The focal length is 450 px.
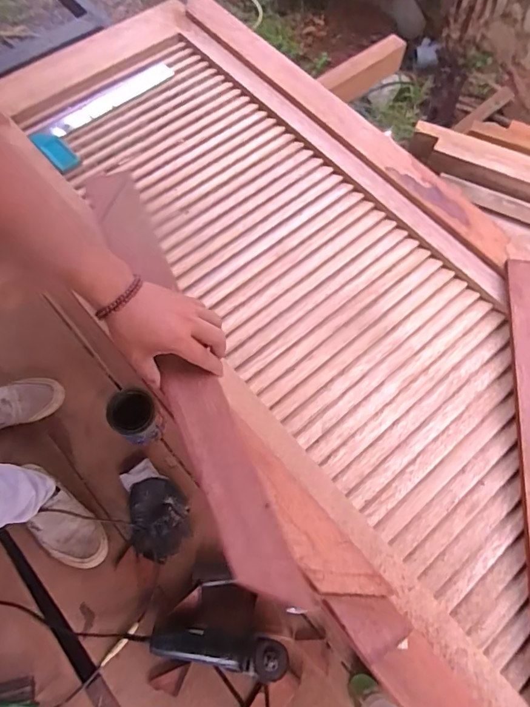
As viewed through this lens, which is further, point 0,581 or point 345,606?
point 0,581

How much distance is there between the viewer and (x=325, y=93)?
85.5cm

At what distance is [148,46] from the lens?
917 mm

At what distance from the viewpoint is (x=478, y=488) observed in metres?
0.60

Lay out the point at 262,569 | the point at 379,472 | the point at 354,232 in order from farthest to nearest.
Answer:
the point at 354,232
the point at 379,472
the point at 262,569

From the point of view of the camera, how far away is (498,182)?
202.3 centimetres

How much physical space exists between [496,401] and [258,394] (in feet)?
1.11

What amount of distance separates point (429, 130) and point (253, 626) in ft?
7.21

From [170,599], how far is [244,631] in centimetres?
16.8

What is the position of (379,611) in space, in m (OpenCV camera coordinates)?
(0.130, 0.292, 0.511)

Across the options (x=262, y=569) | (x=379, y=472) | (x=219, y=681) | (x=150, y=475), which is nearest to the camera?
(x=262, y=569)

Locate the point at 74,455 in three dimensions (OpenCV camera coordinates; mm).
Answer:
(-458, 246, 1087)

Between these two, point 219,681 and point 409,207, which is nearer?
point 409,207

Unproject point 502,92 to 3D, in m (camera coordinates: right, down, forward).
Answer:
(1.220, -1.341, 2.318)

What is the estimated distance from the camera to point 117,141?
2.722ft

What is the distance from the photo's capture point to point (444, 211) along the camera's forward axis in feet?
2.44

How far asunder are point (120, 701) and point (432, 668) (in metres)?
0.71

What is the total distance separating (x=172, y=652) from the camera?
0.89m

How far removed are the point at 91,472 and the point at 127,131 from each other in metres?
0.75

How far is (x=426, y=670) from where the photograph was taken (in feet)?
1.62

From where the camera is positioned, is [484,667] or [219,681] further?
[219,681]

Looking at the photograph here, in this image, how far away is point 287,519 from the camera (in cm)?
54.6

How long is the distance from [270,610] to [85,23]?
141.8 centimetres
